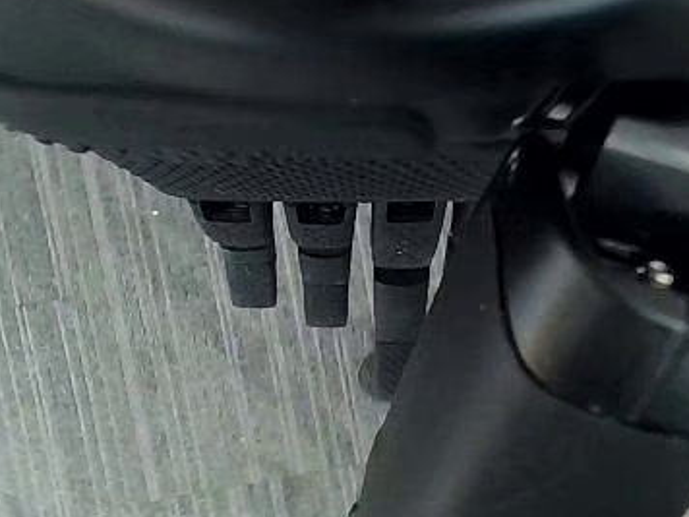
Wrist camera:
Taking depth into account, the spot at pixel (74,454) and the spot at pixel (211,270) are 244 mm apart.
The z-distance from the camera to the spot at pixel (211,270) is 622 mm.
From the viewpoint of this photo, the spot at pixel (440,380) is 70 mm away.
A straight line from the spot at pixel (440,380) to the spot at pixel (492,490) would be 14 mm long.
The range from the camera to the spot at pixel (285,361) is 618 mm.
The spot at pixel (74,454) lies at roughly 618 mm from the camera.
